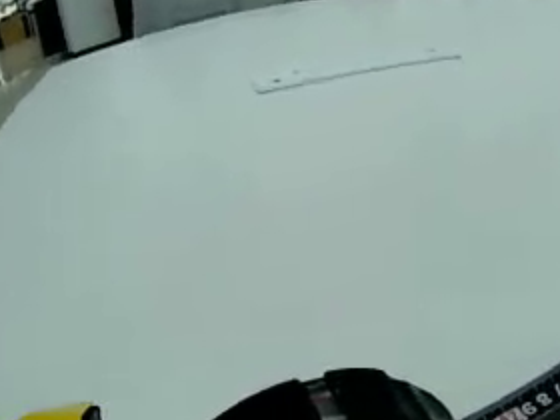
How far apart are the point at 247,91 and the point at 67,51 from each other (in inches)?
205.28

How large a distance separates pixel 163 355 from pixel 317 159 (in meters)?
0.210

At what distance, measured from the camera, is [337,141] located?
382 millimetres

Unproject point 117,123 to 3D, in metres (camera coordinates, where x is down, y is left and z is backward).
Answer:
(-0.113, 0.224, -0.536)

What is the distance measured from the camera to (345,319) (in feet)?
0.747

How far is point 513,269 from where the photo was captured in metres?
0.225

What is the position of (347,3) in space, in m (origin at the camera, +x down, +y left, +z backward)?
(-0.491, -0.140, -0.912)

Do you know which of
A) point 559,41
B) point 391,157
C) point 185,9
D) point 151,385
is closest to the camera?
point 151,385

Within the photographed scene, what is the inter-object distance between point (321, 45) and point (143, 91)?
0.956 ft

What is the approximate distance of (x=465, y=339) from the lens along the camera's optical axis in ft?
0.650

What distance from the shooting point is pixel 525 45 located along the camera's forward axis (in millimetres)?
541

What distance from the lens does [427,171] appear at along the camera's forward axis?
31.9 cm

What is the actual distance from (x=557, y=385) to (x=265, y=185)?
0.258m

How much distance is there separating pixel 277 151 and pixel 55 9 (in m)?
5.480

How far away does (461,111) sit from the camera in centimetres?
39.1

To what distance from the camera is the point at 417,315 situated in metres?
0.218

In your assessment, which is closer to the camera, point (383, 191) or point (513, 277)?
point (513, 277)

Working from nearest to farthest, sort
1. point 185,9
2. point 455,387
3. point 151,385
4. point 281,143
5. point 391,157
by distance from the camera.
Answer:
point 455,387 < point 151,385 < point 391,157 < point 281,143 < point 185,9

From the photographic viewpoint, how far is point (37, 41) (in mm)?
4445

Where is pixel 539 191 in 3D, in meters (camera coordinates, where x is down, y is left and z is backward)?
(-0.014, -0.191, -0.272)

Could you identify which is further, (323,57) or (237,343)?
(323,57)

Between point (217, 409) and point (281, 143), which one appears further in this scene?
point (281, 143)

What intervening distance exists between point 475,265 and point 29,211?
0.428 m
